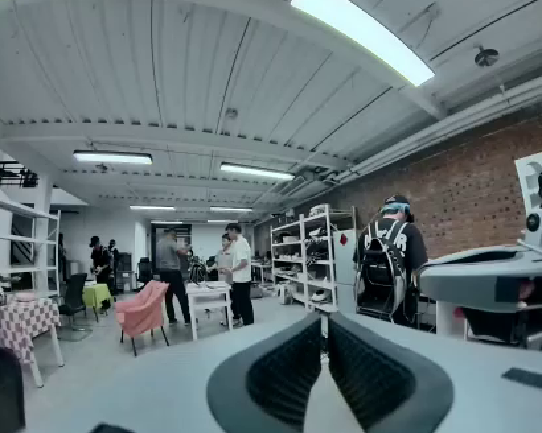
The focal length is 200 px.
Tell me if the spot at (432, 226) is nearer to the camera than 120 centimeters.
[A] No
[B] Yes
A

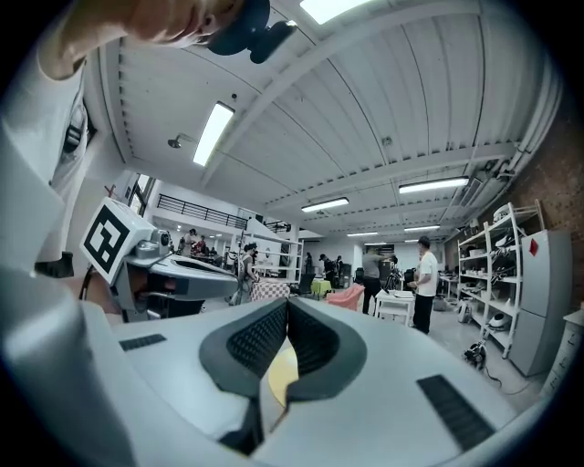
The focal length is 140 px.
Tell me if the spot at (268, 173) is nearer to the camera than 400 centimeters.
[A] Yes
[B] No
A

